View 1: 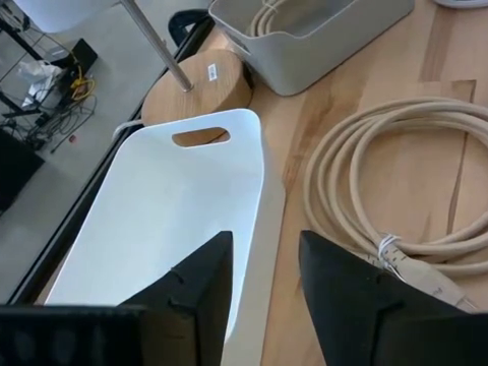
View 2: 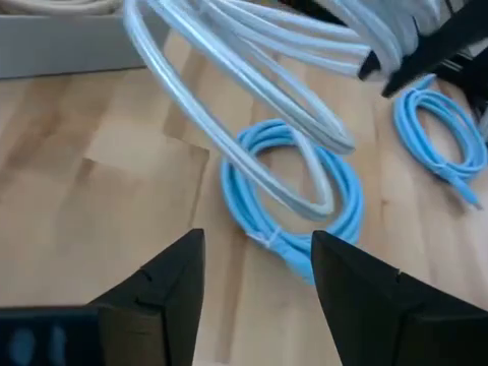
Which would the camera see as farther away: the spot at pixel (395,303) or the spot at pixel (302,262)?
spot at pixel (302,262)
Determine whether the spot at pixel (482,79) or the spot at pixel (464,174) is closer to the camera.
spot at pixel (464,174)
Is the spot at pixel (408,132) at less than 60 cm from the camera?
Yes
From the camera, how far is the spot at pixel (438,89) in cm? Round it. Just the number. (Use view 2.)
49
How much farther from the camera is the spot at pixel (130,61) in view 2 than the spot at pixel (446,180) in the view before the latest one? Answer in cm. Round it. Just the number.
4
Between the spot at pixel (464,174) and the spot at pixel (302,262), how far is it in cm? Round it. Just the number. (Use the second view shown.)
26
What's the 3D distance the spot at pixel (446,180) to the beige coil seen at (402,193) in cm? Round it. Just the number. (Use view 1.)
3
